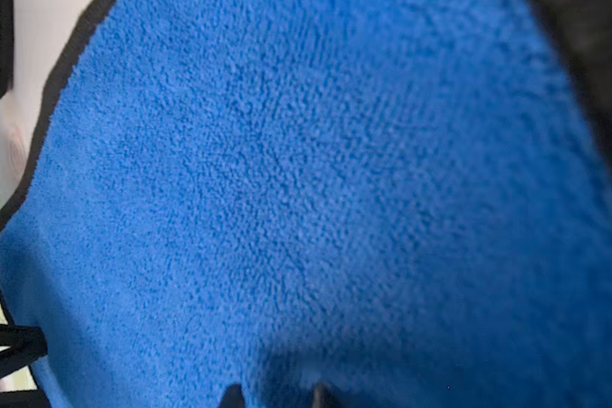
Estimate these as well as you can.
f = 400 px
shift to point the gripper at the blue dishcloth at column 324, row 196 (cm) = 1.2 right / 4.4 up
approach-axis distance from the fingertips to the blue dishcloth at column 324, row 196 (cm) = 1.3
